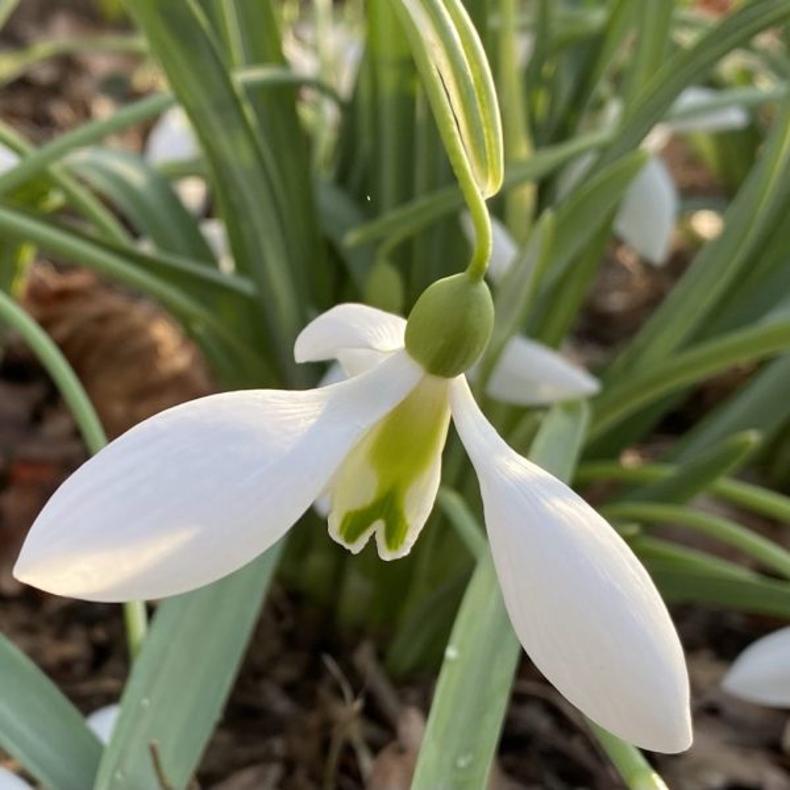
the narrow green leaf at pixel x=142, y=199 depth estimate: 0.19 meters.
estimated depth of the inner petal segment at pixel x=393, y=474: 0.12 meters.
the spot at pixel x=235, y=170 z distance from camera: 0.16 meters.
